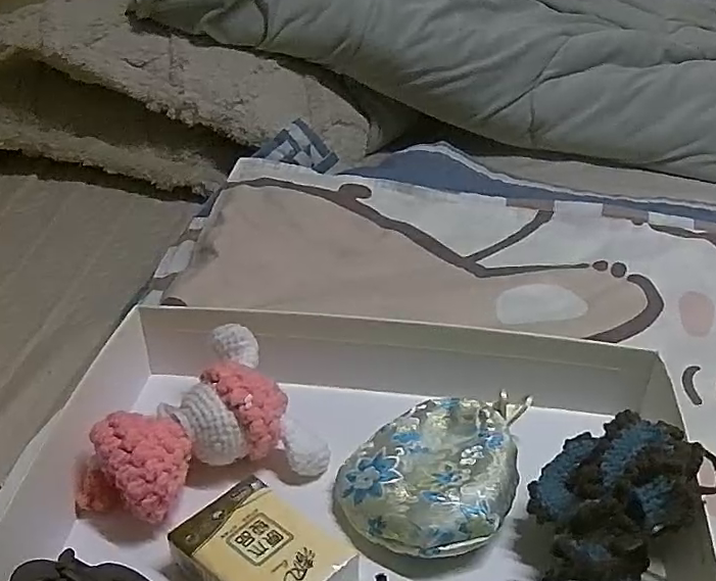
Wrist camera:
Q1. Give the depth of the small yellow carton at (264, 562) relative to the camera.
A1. 30.4 cm.

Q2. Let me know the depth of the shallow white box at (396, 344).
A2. 43.2 cm.

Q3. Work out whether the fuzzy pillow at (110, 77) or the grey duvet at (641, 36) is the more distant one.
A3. The grey duvet.

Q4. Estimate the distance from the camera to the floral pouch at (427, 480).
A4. 34.4 cm.

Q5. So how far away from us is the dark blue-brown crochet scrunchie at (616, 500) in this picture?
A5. 29.8 cm.

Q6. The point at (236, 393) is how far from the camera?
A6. 36.7 cm.

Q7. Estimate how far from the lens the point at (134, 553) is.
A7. 34.2 cm.

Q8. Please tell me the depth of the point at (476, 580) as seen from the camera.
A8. 32.6 cm.

